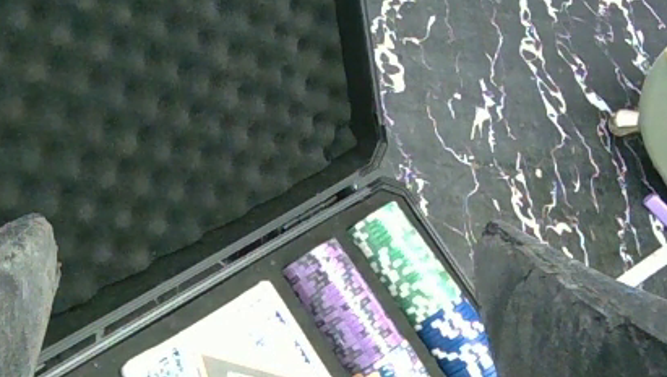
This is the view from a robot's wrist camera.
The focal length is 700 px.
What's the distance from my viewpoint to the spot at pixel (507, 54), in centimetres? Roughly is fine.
It's 63 cm away.
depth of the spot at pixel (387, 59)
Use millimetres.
It's 565 mm away.
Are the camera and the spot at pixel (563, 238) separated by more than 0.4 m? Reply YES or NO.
YES.
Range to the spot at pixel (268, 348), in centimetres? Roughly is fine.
Approximately 36 cm.
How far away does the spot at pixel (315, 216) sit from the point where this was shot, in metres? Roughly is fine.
Maybe 0.42 m.
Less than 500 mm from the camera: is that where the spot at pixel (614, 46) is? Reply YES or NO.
NO.
